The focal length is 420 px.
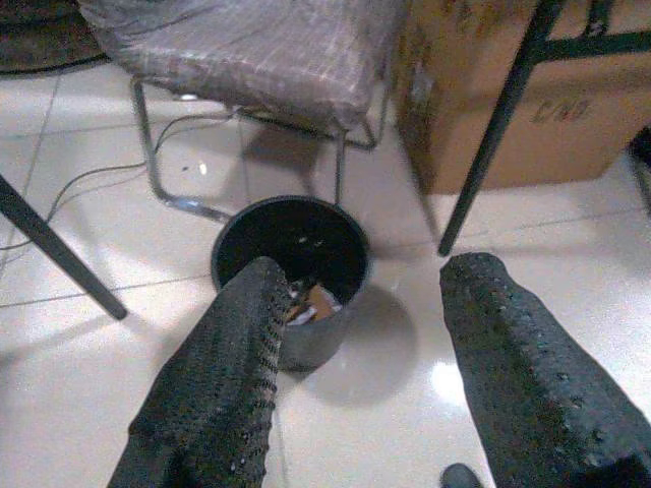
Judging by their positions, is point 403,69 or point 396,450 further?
point 403,69

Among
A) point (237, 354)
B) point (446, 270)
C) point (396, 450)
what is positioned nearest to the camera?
point (237, 354)

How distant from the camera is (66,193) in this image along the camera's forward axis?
1.00 meters

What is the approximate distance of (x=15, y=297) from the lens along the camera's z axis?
84.6 centimetres

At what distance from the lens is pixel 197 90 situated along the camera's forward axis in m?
0.66

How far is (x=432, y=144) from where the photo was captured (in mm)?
951

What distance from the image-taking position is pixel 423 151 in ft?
3.31

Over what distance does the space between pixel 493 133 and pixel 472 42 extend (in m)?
0.19

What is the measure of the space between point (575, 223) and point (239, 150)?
33.78 inches

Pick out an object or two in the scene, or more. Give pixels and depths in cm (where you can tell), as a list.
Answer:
- bin (293,272)
- tile floor (93,337): 80.8 cm

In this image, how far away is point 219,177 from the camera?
3.426 feet

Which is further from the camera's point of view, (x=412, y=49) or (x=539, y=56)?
(x=412, y=49)

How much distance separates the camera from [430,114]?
0.94 meters

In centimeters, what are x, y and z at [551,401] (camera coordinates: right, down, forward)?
(3.2, 2.3, 6.0)

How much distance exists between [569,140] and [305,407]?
803 mm

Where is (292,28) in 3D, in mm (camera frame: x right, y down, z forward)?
(-63, -350, 674)

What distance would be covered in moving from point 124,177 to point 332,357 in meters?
0.68

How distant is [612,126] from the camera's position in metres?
0.91
